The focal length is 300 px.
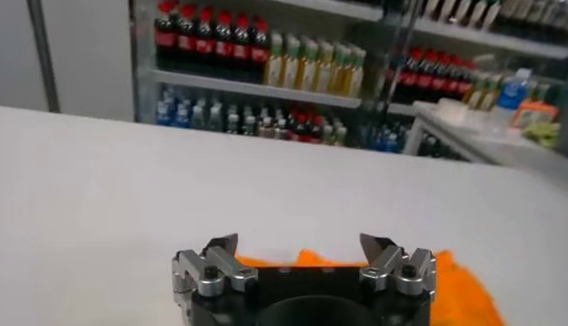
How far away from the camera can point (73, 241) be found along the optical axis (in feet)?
0.95

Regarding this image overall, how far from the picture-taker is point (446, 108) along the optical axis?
1.10 metres

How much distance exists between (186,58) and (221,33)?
16.6 centimetres

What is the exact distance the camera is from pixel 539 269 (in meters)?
0.38

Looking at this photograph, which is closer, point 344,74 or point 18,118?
point 18,118

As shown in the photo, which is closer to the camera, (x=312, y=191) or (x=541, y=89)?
(x=312, y=191)

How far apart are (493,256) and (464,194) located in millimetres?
165

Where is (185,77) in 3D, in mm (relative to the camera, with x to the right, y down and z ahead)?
(-379, -328, 1155)

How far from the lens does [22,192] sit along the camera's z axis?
336mm

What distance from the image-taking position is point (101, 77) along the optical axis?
1651 millimetres

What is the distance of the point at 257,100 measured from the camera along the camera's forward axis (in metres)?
1.47

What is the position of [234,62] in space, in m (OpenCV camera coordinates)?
(-0.194, -0.397, 1.187)

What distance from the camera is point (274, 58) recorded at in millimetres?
1200

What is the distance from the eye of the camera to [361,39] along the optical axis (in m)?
1.37

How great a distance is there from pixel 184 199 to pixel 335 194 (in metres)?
0.22

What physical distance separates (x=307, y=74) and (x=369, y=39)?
1.061 feet

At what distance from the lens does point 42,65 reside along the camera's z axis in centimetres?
159.2

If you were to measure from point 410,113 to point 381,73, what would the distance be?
284 mm

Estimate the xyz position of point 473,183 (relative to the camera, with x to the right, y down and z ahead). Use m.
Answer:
(0.367, 0.041, 0.579)

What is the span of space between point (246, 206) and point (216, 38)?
3.073 feet

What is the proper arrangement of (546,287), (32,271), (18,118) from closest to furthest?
(32,271) < (546,287) < (18,118)

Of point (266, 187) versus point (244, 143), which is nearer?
point (266, 187)

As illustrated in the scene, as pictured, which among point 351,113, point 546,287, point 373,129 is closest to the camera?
point 546,287
